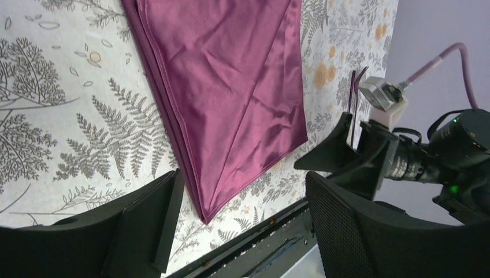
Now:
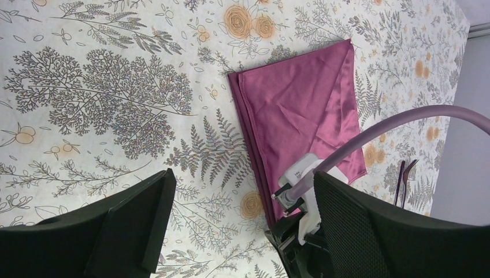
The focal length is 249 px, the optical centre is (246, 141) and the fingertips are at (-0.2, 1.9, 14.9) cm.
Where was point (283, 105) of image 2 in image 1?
[210, 52]
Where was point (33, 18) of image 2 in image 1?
out of view
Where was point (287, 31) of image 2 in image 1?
out of view
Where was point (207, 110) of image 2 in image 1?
[92, 86]
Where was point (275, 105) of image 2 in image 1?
[200, 52]
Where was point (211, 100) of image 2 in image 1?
[94, 69]
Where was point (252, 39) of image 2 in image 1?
out of view
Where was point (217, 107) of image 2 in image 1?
[108, 77]
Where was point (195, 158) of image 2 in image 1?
[100, 156]
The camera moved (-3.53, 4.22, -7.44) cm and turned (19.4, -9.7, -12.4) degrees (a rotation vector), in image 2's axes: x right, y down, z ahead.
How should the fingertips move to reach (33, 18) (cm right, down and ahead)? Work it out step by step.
In image 1: out of view, so can't triangulate
Estimated depth ~ 20.1 cm
Right of the camera = (x - centre x) * depth / focal length = (33 - 246) * 20.1 / 249 = -17.2 cm
Down from the camera = (y - centre y) * depth / focal length = (18 - 141) * 20.1 / 249 = -9.9 cm
From the fingertips = (right, down, depth) - fingertips = (-17.2, -9.9, 20.1) - (-0.2, 1.9, 14.9) = (-17.0, -11.8, 5.2) cm
Between the fingers? no
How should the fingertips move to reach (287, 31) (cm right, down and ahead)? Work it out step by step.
In image 1: out of view, so can't triangulate
Estimated depth ~ 34.8 cm
Right of the camera = (x - centre x) * depth / focal length = (287 - 246) * 34.8 / 249 = 5.7 cm
Down from the camera = (y - centre y) * depth / focal length = (31 - 141) * 34.8 / 249 = -15.4 cm
From the fingertips = (right, down, depth) - fingertips = (5.7, -15.4, 34.8) - (-0.2, 1.9, 14.9) = (5.9, -17.3, 19.9) cm
Between the fingers? no
